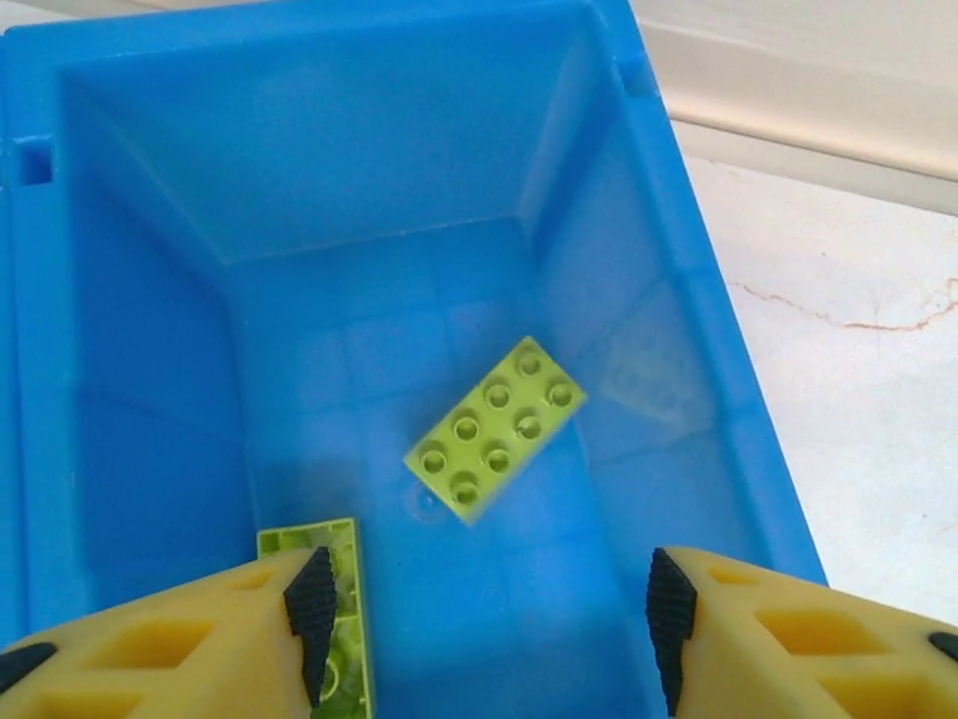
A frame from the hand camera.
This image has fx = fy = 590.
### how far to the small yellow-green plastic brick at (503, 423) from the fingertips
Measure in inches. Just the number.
4.7

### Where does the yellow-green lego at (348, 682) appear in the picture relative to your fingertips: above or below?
below

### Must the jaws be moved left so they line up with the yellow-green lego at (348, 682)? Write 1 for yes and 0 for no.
1

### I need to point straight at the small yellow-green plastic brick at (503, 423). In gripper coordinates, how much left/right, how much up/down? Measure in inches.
right: 0.2, down: 1.6

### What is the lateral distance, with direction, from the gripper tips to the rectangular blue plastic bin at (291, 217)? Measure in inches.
left: 2.8

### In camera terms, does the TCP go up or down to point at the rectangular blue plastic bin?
up

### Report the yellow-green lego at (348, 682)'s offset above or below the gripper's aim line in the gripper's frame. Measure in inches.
down: 4.0

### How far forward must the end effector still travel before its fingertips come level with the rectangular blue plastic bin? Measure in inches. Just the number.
5.7

